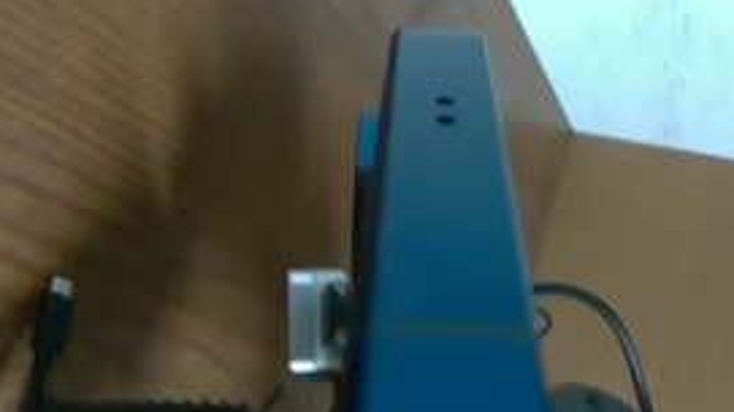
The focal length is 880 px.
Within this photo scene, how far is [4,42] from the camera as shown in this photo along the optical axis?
0.977 ft

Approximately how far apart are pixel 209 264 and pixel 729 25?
0.472 m

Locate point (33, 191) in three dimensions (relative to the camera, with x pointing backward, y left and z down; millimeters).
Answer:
(-325, 120, -5)

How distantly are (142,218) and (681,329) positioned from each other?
76.7 centimetres

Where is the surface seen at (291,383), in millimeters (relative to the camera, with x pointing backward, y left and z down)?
(-547, 46, 110)

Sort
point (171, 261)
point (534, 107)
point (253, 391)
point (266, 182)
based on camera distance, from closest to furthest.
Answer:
point (171, 261), point (266, 182), point (253, 391), point (534, 107)

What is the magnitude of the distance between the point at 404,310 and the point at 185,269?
1.164 feet

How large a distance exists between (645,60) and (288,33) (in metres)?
0.468

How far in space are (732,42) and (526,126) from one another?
9.35 inches

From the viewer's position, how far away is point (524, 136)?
2.951 ft

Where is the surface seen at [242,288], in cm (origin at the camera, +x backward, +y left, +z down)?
(-47.1, 6.5, 4.4)

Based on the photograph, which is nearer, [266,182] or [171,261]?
[171,261]

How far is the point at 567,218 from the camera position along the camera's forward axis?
42.40 inches

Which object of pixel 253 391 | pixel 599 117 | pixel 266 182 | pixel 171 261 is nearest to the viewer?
pixel 171 261

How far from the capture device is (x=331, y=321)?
32.9 cm

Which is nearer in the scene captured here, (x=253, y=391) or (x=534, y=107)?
(x=253, y=391)

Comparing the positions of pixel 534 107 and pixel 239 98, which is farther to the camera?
pixel 534 107

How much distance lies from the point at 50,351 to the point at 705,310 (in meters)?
0.821

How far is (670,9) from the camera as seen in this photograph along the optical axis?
2.262 feet

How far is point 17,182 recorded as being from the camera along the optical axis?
0.317 m

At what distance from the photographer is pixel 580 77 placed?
905 mm

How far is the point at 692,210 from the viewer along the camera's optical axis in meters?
1.015

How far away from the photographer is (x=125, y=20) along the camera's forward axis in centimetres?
34.9
